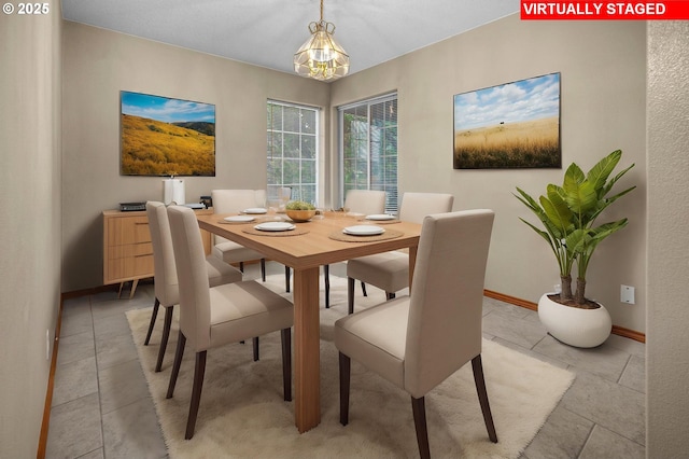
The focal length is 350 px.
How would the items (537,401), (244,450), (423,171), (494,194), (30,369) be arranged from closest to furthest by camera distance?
1. (30,369)
2. (244,450)
3. (537,401)
4. (494,194)
5. (423,171)

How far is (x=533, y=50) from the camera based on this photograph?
2.96 meters

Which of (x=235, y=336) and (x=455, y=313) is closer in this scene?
(x=455, y=313)

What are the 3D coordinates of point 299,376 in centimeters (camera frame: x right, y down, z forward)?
(-19, 64, 150)

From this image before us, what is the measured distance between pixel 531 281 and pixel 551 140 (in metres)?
1.22

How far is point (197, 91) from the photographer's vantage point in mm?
4047

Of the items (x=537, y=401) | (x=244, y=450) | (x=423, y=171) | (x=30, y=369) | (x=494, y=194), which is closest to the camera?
(x=30, y=369)

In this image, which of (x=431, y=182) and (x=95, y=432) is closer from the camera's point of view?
(x=95, y=432)

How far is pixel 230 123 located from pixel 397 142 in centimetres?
209

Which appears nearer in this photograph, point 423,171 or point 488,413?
point 488,413

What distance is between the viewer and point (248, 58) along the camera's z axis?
4246 millimetres

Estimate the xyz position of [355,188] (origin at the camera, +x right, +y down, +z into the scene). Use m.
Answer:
(0.17, -0.61, 5.11)

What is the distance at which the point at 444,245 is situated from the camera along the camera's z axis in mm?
1165

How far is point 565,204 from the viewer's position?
237 centimetres

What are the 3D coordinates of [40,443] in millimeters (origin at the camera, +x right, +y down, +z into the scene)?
(-1235, 868, 1408)

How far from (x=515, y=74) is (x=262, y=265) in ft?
10.1

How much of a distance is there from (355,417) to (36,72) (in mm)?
2053

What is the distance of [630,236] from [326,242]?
2.31 m

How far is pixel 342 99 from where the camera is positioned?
5.00m

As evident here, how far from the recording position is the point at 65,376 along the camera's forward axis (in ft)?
6.48

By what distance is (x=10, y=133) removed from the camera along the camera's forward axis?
1.00 meters

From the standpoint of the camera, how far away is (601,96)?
2609mm

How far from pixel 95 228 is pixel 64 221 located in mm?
261
